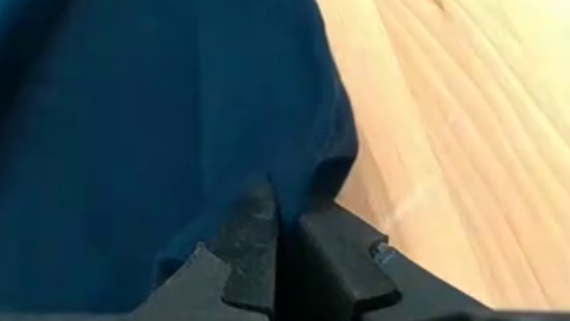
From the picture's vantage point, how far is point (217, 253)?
0.073 metres

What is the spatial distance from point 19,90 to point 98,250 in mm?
78

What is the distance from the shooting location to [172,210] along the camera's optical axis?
0.188 m

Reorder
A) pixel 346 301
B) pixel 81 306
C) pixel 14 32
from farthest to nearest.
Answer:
pixel 14 32 > pixel 81 306 > pixel 346 301

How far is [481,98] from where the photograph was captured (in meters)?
0.210

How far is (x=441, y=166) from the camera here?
0.650ft

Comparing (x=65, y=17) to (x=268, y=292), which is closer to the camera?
(x=268, y=292)

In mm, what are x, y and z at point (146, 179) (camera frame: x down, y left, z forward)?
(7, 51, 193)

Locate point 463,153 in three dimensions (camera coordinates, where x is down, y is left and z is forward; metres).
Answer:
(-0.003, -0.063, 0.200)

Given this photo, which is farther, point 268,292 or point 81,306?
point 81,306

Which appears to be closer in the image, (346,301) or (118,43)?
(346,301)

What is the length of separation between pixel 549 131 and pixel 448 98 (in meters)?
0.036

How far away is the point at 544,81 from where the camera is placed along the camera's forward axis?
0.698 ft

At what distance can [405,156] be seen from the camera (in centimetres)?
20.0

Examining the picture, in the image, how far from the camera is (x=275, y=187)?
0.100 meters

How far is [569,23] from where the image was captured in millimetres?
224

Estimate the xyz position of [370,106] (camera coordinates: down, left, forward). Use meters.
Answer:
(-0.021, -0.032, 0.210)

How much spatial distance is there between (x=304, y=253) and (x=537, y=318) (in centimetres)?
4.6

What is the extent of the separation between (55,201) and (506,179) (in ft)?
0.526

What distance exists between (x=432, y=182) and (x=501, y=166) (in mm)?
25

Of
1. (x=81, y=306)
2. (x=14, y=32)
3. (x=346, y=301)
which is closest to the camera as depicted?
(x=346, y=301)

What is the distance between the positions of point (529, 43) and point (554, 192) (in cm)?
6.3

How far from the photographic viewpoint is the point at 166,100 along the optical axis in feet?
0.673
